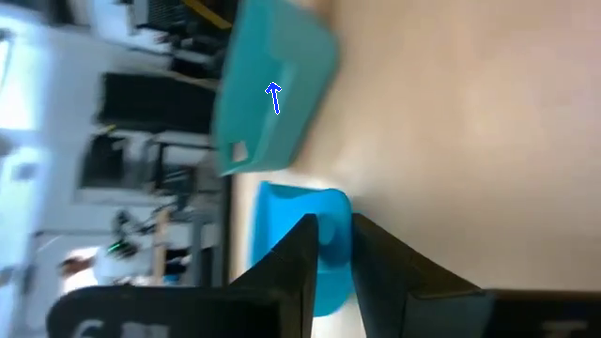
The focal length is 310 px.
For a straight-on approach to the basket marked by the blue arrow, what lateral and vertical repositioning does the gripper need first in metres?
left 0.043 metres, up 0.033 metres
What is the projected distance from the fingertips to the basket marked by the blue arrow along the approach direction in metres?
0.234 metres
